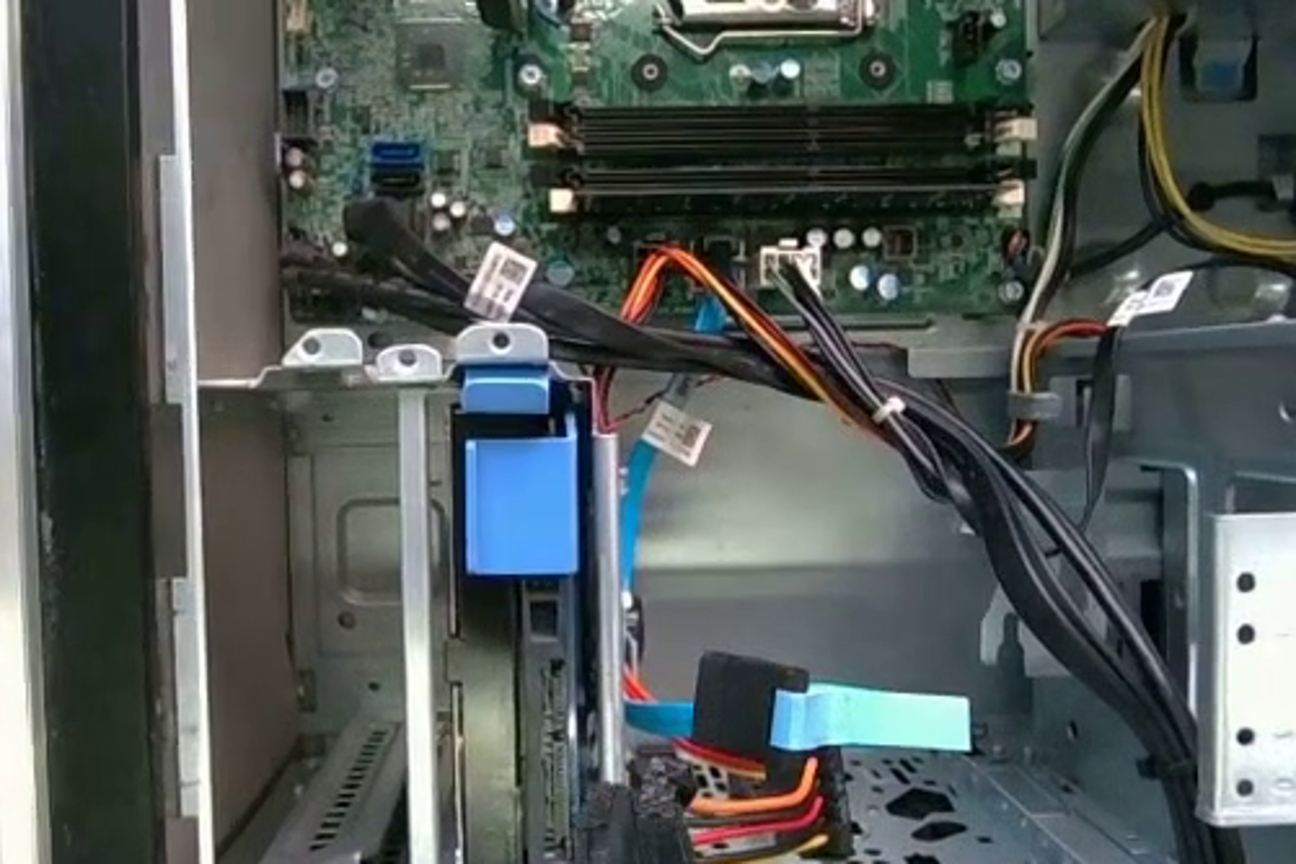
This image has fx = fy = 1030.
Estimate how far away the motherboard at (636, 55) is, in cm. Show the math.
Physical size ≈ 24.4 cm
Opposite edges: (283, 55), (1028, 55)
Size in pixels = 1028 - 283 = 745 px
Distance from the camera = focal length · physical size / size in pixels = 1030 · 24.4 / 745 = 33.7 cm
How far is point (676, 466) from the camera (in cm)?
35.5
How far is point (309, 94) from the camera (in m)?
0.33
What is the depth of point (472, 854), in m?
0.20
